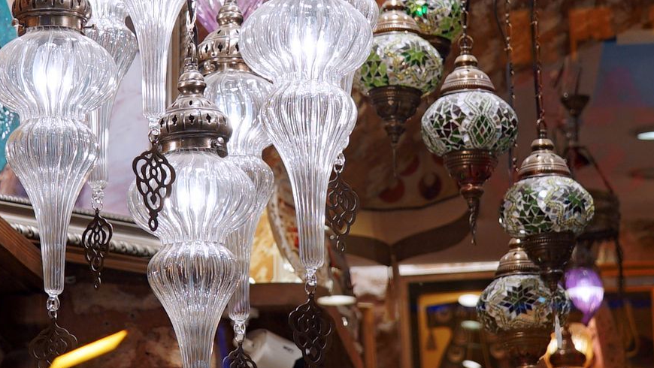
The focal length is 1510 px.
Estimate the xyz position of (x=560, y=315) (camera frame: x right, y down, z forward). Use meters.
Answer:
(0.54, 0.30, 3.56)

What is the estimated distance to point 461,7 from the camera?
133 inches

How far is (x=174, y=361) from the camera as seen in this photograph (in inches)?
128

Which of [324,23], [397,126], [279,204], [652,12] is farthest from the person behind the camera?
[652,12]

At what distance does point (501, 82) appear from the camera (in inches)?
201

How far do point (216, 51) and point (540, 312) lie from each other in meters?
1.49

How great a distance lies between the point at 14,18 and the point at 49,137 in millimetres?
164

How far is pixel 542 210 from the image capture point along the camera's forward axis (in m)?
3.27

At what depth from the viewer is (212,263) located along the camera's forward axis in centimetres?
181

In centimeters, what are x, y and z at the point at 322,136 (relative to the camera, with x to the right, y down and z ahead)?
(-1, -6, 176)

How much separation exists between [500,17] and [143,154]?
3.12m

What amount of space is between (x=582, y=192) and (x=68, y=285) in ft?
3.74

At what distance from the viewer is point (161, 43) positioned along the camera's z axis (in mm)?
1825

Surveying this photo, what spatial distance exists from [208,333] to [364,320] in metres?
3.33

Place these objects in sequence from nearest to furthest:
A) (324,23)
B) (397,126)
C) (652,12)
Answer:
(324,23)
(397,126)
(652,12)

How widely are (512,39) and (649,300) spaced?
104cm

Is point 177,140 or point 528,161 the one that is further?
point 528,161

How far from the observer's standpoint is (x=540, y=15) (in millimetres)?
4910

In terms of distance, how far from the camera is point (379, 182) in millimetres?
5192

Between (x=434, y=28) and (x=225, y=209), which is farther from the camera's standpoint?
(x=434, y=28)

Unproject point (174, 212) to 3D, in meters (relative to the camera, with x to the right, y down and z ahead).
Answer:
(-0.18, 0.03, 1.81)

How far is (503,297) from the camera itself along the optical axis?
135 inches

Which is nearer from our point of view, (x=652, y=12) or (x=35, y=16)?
(x=35, y=16)
